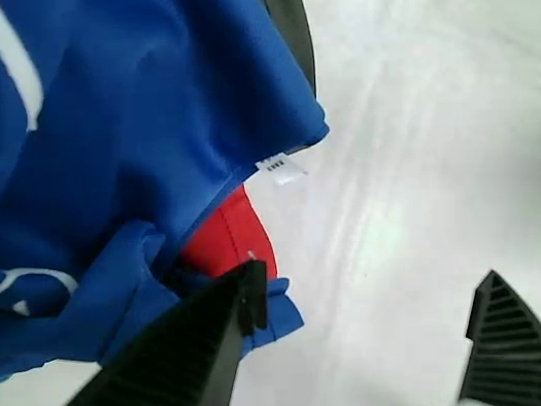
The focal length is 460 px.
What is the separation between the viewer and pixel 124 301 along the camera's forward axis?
0.12 metres

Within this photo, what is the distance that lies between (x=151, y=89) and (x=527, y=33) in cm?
13.6

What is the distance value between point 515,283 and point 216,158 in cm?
15.5

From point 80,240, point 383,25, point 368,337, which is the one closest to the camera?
point 80,240

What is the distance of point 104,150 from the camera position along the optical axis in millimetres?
119

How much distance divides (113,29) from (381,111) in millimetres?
105

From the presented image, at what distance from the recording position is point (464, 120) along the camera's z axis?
18.1 cm

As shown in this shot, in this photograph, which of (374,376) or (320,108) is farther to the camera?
(374,376)

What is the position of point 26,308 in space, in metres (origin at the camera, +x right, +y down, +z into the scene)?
(-0.062, 0.027, 0.121)

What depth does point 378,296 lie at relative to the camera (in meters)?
0.22

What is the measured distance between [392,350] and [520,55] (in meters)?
0.15

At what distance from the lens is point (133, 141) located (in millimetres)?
126

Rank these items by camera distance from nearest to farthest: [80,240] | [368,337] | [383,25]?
[80,240] < [383,25] < [368,337]

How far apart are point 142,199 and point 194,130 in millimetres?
25

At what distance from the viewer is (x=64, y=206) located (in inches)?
4.84

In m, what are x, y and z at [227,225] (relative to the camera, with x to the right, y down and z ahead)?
(-0.017, 0.009, 0.183)

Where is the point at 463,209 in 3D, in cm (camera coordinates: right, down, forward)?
(8.3, 0.3, 19.8)

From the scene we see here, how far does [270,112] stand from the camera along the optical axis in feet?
0.44

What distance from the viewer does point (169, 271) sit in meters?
0.15

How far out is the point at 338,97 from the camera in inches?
6.99

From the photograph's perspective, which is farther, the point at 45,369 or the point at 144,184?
the point at 45,369

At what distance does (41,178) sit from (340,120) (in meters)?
0.11

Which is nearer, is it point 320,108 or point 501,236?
point 320,108
